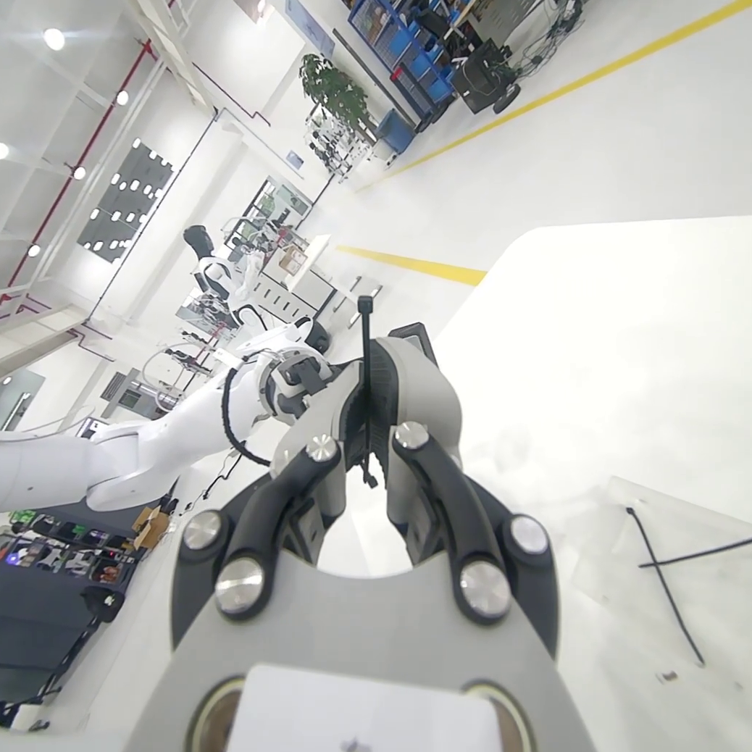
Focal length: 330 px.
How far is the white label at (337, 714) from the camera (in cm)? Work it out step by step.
Actual span ≈ 3.5 cm
Opposite edges: (237, 714), (495, 714)
Apparent span = 495 − 237 = 258 px
Distance = focal length × actual span ÷ apparent span = 330 × 3.5 ÷ 258 = 4.5 cm
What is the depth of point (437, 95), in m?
4.065
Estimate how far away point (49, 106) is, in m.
4.459
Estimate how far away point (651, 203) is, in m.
1.243
